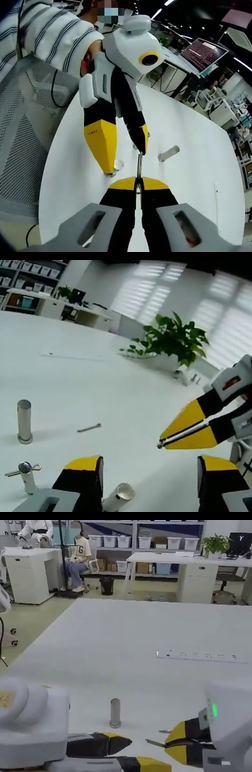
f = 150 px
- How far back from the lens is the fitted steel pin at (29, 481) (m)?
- about 0.11 m
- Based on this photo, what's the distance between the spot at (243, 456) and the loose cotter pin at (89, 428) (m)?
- about 1.23 m
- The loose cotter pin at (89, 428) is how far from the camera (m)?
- about 0.27 m
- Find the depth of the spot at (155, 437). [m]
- about 0.33 m
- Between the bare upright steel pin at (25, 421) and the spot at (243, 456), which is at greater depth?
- the spot at (243, 456)
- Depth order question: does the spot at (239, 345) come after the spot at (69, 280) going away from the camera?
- no
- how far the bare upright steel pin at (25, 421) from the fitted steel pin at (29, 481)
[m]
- about 0.08 m
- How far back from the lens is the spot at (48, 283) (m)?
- about 3.49 m
